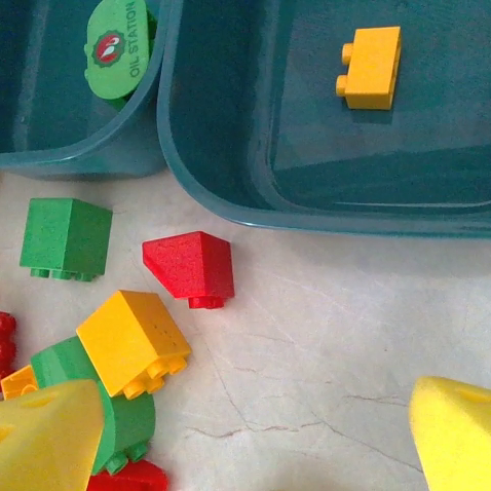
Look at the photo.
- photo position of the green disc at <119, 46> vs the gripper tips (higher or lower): higher
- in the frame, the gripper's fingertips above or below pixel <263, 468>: above
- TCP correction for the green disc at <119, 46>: left by 0.069m / up by 0.074m
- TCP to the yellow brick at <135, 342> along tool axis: 0.077m
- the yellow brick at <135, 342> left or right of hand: left
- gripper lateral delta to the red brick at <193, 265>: left by 0.026m
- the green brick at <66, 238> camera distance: 0.208m
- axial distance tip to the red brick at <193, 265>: 0.088m
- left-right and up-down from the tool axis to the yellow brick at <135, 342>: left by 0.053m / down by 0.046m
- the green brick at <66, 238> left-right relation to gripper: left
